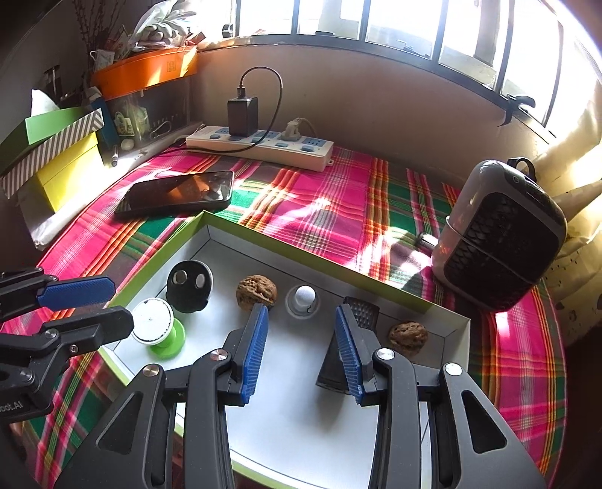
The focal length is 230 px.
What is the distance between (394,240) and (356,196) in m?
0.085

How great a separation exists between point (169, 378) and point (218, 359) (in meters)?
0.021

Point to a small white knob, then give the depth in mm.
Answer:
(304, 297), 149 mm

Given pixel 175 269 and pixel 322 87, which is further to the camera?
pixel 322 87

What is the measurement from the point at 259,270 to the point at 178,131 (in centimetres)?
46.3

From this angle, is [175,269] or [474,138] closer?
[175,269]

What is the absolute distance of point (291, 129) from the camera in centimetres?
33.2

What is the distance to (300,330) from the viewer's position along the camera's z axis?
16.3 centimetres

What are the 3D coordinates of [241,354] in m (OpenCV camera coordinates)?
(-0.022, 0.038, 0.079)

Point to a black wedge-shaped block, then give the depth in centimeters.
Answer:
(333,367), 12.7 centimeters

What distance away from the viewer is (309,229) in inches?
9.18

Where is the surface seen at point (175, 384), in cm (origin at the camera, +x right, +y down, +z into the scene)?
(-4.4, 4.7, 6.3)

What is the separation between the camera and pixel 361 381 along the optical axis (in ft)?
0.228

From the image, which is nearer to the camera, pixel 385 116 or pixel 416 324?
pixel 416 324

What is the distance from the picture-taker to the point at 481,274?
159 millimetres

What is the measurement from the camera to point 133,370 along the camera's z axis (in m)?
0.122

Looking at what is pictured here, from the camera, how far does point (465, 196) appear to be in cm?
15.3

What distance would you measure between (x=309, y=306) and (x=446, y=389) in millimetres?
114

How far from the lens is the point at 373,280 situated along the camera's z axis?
0.157m
